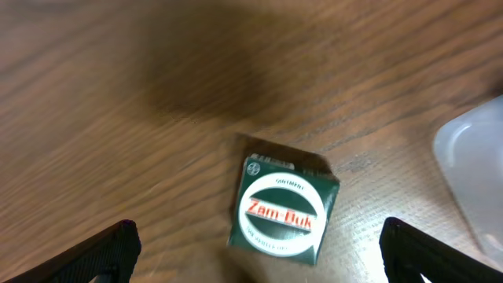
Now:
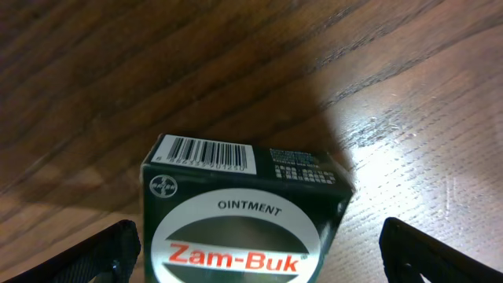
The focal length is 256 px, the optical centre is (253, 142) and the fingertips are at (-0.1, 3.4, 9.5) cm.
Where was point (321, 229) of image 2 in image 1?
[324, 202]
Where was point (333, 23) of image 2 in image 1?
[333, 109]
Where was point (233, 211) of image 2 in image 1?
[282, 184]
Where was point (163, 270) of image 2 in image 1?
[244, 216]
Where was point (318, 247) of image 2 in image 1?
[323, 214]
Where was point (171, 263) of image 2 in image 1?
[248, 213]
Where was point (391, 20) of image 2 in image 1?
[360, 110]
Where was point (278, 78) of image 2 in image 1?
[307, 132]
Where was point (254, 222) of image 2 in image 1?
[291, 192]
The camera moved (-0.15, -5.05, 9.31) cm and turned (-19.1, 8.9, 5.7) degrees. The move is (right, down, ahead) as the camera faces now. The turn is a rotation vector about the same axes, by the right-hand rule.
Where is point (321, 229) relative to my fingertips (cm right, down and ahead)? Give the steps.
In image 1: (324, 202)
Lens distortion: small
Without the rotation = (324, 202) rotated by (19.1, -8.9, -5.7) degrees = (283, 110)
Parallax in y = 110 - 229 = -119 px
Pixels from centre = 110 - 142 = -32 px
Depth = (focal length * move down - pixels from centre * move ahead) / parallax = (256 * (-5.05) - (-32) * 9.31) / (-119) = (-1292.8 - (-297.92)) / (-119) = -994.88 / (-119) = 8.4 cm
Right of the camera = (x - centre x) * depth / focal length = (321 - 253) * 8.4 / 256 = 2.2 cm
Down from the camera = (y - centre y) * depth / focal length = (229 - 142) * 8.4 / 256 = 2.9 cm
Offset = (right, down, depth) - fingertips = (2.2, 2.9, 8.4) - (-0.1, 3.4, 9.5) = (2.3, -0.5, -1.1) cm
Is that point where the fingertips would close? maybe
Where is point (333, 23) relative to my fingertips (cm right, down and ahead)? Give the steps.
In image 1: (333, 109)
Lens distortion: small
Without the rotation = (333, 109) rotated by (19.1, -8.9, -5.7) degrees = (289, 11)
Parallax in x = 289 - 333 = -44 px
Pixels from centre = 289 - 253 = 36 px
Depth = (focal length * move right - pixels from centre * move ahead) / parallax = (256 * (-0.15) - 36 * 9.31) / (-44) = (-38.4 - 335.16) / (-44) = -373.56 / (-44) = 8.5 cm
Right of the camera = (x - centre x) * depth / focal length = (333 - 253) * 8.5 / 256 = 2.7 cm
Down from the camera = (y - centre y) * depth / focal length = (23 - 142) * 8.5 / 256 = -4.0 cm
Offset = (right, down, depth) - fingertips = (2.7, -4.0, 8.5) - (-0.1, 3.4, 9.5) = (2.8, -7.4, -1.0) cm
Is that point where the fingertips would close? no
